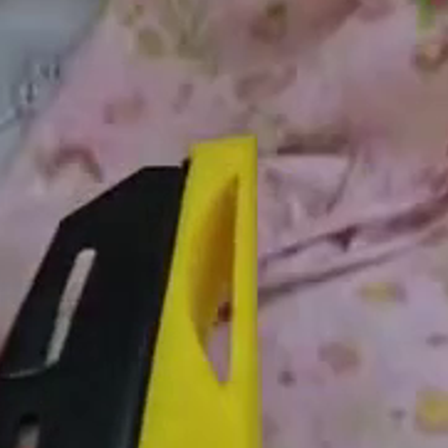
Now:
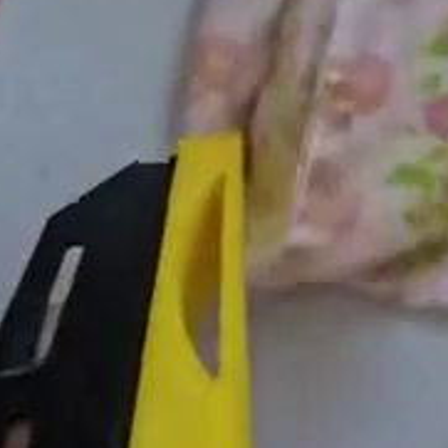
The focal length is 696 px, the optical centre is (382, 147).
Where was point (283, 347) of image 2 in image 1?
out of view
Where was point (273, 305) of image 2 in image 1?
out of view
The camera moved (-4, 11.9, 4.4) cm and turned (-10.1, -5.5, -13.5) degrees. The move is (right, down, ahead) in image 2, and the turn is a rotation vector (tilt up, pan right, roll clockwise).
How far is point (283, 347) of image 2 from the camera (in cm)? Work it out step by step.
In image 1: out of view, so can't triangulate
Depth by eye ~ 19.1 cm
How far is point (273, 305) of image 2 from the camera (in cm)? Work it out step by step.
In image 1: out of view, so can't triangulate
Depth by eye ~ 19.2 cm
